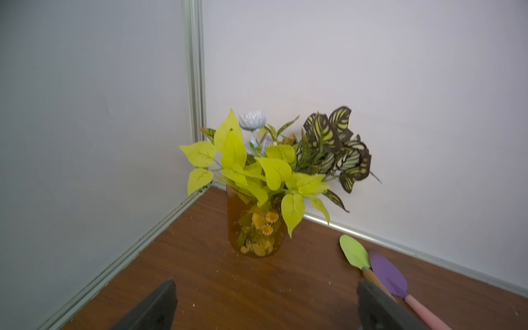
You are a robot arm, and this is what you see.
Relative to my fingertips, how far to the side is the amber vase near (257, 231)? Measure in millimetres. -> About 14 mm to the left.
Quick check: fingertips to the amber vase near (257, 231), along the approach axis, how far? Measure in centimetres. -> Estimated 23.6 cm.
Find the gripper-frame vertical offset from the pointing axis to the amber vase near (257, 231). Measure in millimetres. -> It's 178 mm down.
